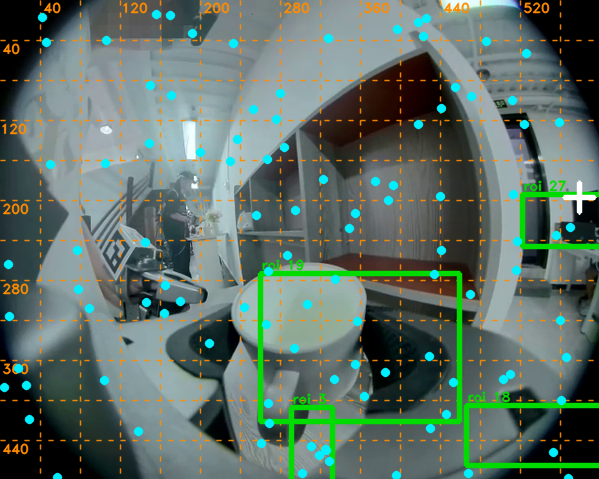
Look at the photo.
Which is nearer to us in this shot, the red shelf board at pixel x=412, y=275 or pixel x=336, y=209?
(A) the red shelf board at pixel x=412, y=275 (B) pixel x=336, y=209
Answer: A
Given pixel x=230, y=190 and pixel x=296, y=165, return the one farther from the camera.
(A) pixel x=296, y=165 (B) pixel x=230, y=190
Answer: B
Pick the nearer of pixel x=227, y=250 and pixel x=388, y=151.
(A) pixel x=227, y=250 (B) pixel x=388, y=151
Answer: B
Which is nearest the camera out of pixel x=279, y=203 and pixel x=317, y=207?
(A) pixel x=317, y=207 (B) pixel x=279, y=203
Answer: A
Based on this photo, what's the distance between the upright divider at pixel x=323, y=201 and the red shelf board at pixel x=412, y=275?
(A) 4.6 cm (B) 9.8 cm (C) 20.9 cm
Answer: C
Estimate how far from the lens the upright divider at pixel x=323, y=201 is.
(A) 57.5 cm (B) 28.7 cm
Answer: B
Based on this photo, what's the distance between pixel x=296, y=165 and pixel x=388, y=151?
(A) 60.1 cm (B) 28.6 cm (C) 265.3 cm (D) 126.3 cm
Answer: B
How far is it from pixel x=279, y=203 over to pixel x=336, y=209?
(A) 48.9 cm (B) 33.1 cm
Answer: B
